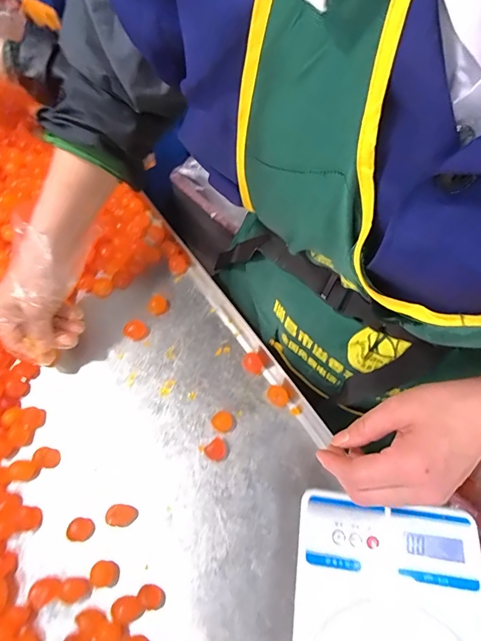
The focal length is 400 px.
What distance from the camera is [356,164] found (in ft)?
0.630

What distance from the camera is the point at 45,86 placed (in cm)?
54.9

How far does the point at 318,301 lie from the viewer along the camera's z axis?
0.355 meters

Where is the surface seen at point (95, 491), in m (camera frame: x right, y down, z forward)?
(-0.160, 0.189, 0.445)

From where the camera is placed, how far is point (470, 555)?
1.129 feet

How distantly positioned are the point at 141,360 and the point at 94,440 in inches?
4.26

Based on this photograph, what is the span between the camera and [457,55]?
0.159 metres

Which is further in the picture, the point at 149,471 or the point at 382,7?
the point at 149,471

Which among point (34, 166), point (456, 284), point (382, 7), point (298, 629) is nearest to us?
point (382, 7)

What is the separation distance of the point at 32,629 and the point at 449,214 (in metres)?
0.503

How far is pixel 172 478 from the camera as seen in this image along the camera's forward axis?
0.449 meters

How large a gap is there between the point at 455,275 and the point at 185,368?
361 millimetres

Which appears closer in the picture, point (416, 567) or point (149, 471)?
point (416, 567)

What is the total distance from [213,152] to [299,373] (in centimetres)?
27.0

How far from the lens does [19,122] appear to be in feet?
2.240

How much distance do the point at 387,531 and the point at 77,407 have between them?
363mm

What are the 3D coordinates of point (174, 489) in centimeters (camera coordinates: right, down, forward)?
(-7.2, 18.6, 44.4)

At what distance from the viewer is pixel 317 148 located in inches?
7.89

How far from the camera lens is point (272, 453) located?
455 mm

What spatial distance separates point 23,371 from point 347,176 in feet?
1.513

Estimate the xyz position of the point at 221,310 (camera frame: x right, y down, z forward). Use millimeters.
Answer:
(-26, -13, 533)

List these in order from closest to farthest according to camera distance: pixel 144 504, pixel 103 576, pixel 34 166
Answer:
pixel 103 576 < pixel 144 504 < pixel 34 166

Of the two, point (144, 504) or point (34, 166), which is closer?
point (144, 504)
